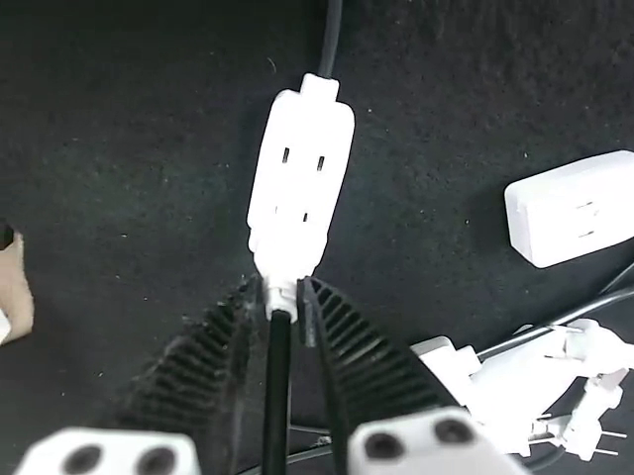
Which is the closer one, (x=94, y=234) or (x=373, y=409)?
(x=373, y=409)

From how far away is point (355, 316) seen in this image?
10.8 centimetres

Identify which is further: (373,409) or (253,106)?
(253,106)

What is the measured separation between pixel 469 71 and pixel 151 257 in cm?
14.0

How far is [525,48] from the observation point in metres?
0.152

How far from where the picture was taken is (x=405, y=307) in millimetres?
201

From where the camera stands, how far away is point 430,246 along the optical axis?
7.36 inches

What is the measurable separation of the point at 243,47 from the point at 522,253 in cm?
12.8

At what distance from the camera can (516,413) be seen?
0.676 ft

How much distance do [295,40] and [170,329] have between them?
13.3 cm

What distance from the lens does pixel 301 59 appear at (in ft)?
0.498

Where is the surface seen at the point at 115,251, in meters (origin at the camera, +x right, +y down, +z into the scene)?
(-0.080, 0.008, 0.184)

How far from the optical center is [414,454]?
70 mm

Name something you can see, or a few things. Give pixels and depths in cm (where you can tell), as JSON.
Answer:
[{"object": "cord", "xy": [275, 375]}, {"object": "outlet block", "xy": [300, 168], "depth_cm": 14.8}, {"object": "plug", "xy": [281, 264]}]

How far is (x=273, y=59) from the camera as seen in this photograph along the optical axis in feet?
0.498

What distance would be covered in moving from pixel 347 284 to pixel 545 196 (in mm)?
84

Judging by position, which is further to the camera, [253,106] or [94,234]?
[94,234]

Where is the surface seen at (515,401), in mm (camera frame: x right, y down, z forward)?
(91, 76, 202)
